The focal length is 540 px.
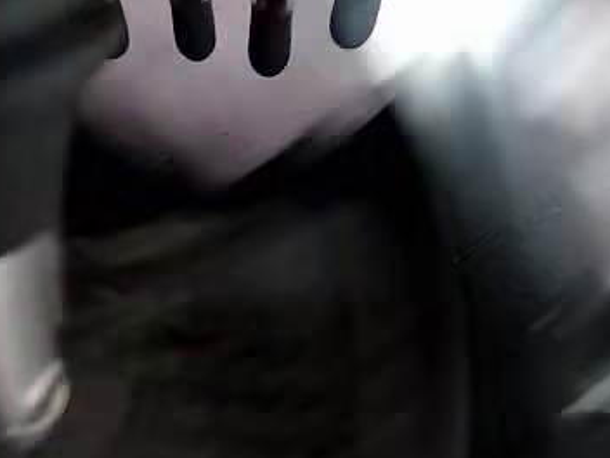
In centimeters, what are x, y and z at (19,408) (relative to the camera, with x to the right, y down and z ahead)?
(-4.1, 2.6, 7.5)

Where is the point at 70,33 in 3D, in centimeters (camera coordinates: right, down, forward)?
(-2.8, -2.3, 6.0)

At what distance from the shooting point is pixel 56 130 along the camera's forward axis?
2.56 inches

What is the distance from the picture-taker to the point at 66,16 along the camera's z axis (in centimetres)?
5.9

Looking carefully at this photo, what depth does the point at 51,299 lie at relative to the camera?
7.6 cm

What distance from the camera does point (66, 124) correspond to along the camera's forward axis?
0.069m

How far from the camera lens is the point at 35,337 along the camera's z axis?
7.4 centimetres

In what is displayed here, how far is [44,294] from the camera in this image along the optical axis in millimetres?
74

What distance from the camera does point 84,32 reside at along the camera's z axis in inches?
2.45

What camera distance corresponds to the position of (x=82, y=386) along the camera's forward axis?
0.220 metres

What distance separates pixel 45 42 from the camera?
57 mm
